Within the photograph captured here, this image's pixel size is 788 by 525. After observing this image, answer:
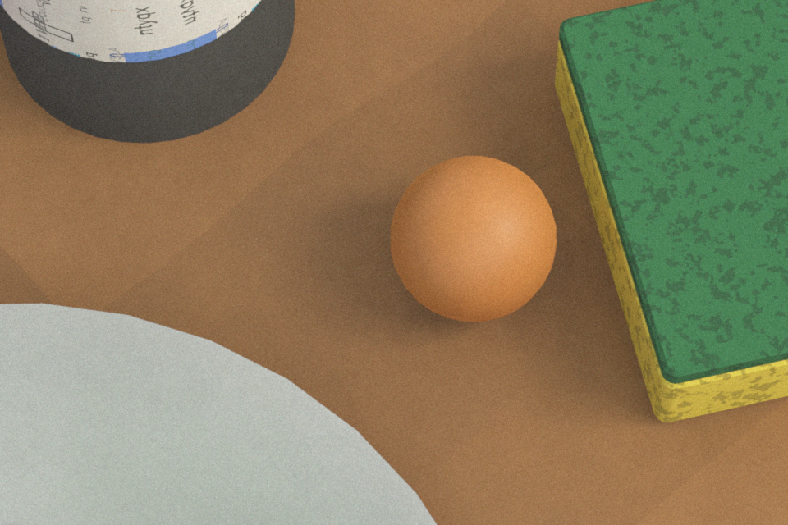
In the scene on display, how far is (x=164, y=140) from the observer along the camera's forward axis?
67.0cm

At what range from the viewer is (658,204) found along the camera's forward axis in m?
0.627

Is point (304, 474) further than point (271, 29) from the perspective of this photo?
No

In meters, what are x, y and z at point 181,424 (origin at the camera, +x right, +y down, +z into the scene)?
(-0.050, 0.038, 0.623)

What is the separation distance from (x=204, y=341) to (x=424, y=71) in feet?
0.326

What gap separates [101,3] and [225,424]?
0.102m

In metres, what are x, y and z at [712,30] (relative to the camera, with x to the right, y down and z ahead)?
(0.078, -0.057, 0.649)

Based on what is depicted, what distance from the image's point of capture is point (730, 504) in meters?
0.625

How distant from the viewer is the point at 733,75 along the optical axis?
643 millimetres

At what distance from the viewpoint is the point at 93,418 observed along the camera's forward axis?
2.049 ft

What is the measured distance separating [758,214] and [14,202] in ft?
0.607

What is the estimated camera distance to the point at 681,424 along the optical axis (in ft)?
2.082

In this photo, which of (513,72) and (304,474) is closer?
(304,474)

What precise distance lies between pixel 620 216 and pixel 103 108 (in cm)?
13.2

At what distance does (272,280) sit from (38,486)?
0.078m

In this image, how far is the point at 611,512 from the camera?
2.049 feet

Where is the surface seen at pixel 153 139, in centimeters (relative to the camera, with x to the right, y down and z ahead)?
(-6.1, -3.1, 66.9)

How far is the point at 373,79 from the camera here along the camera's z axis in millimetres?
678

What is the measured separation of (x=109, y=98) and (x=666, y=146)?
0.448 ft

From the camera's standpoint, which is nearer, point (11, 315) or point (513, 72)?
point (11, 315)

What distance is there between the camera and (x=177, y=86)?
2.127 feet
